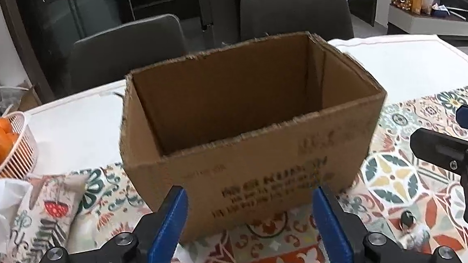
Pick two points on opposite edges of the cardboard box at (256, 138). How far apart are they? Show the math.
True size ~ 19.6 cm
Edge pixels: (231, 46), (277, 211)
Size in pixels = sqrt((277 - 231)**2 + (211 - 46)**2) = 171 px
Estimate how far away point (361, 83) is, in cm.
23.4
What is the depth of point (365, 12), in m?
2.771
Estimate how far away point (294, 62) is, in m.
0.321
